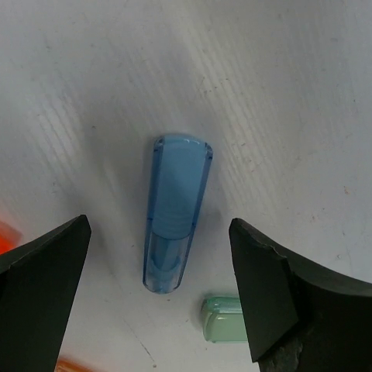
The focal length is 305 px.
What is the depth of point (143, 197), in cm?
15.5
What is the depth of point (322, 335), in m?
0.061
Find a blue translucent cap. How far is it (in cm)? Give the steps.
Position in the image: (174, 193)
Edges: (147, 212), (198, 216)
Size in the image = √((198 − 147)² + (216 − 212)²) = 51 px
Actual size ≈ 2.5 cm
Distance = focal length × actual size / size in the image = 305 × 2.5 / 51 = 15.0 cm
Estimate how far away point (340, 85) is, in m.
0.140
